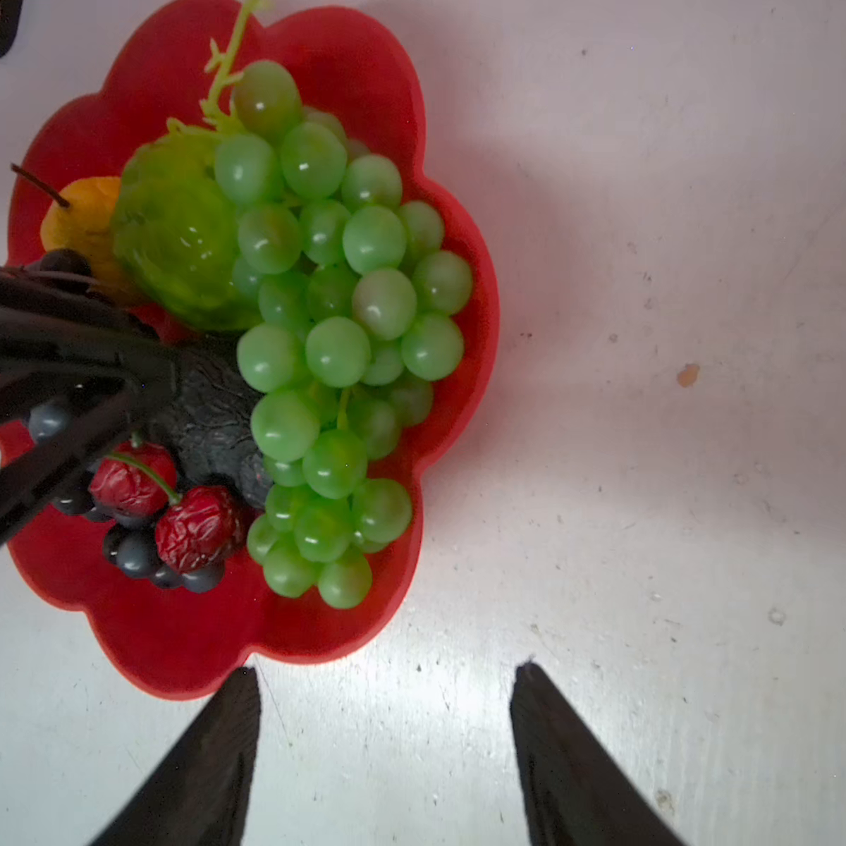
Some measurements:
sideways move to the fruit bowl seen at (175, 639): left 8.5 centimetres
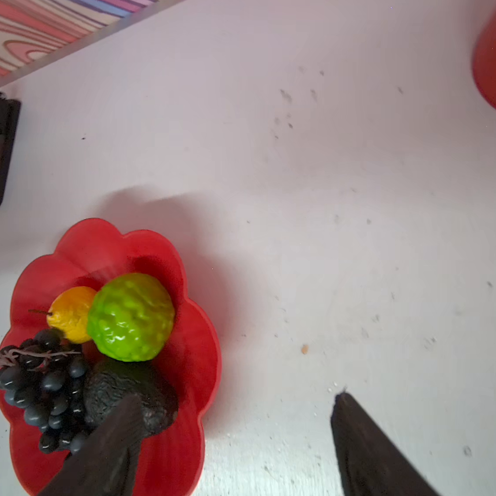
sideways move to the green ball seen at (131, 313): left 8.4 centimetres
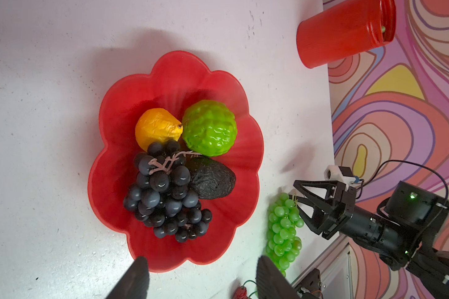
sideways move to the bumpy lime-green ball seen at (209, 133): right 1.3 centimetres
